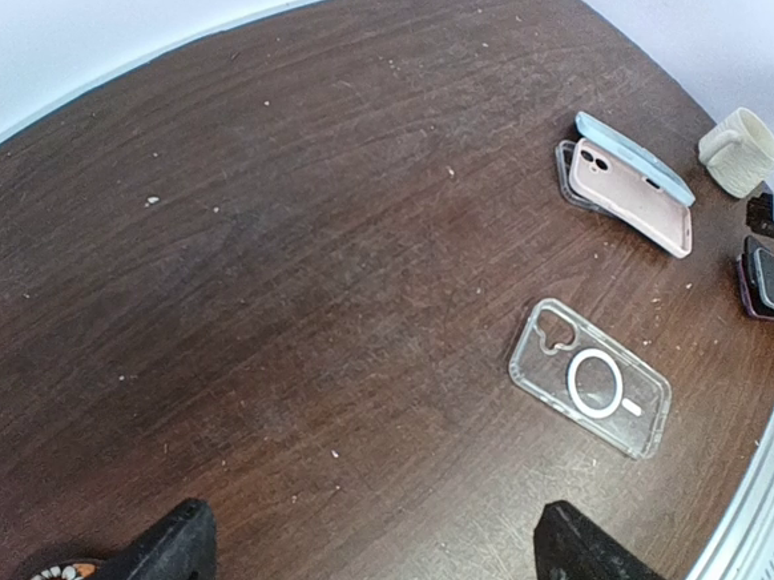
Prompt: Relative to the pink phone, is the gripper on the right?
Response: No

Prompt: Moving 48 centimetres along the pointing direction, do the gripper's fingertips undershoot the pink phone?
Response: No

Prompt: In which vertical direction within the image would the gripper move away from the light blue case at (x=597, y=132)?
Response: Down

Prompt: Is a 24 centimetres forward movement of the gripper going to undershoot the light blue case at (x=597, y=132) with the fingertips?
Response: Yes

Prompt: In this photo, is the light blue case at (x=597, y=132) on the left or the right side of the gripper?
Response: Right

